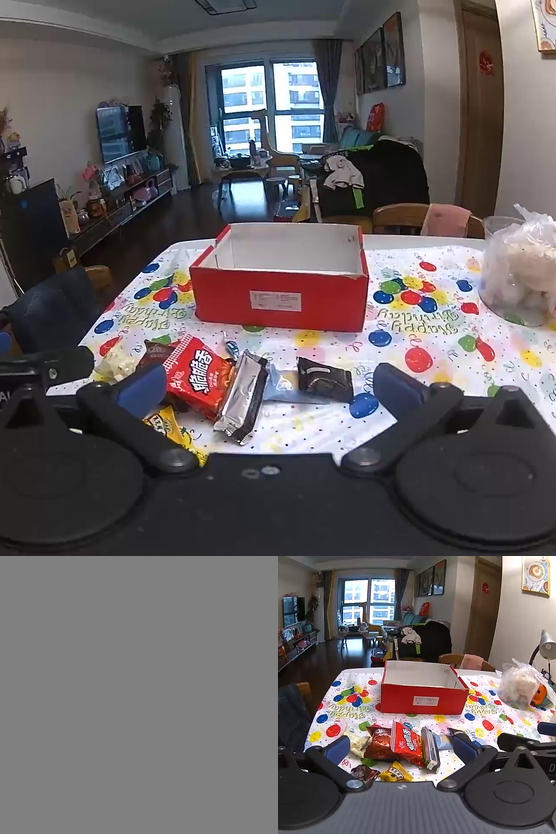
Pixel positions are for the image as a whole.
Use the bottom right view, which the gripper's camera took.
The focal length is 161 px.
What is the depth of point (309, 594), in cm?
328.8
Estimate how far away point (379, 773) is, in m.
0.33
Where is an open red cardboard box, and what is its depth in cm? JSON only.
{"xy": [423, 699], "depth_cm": 49.7}
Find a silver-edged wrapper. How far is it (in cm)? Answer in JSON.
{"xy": [430, 751], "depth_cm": 35.2}
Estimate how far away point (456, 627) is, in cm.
219.5
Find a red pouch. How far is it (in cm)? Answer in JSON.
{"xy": [407, 743], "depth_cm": 35.2}
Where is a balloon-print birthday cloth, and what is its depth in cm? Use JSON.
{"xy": [352, 703], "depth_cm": 55.5}
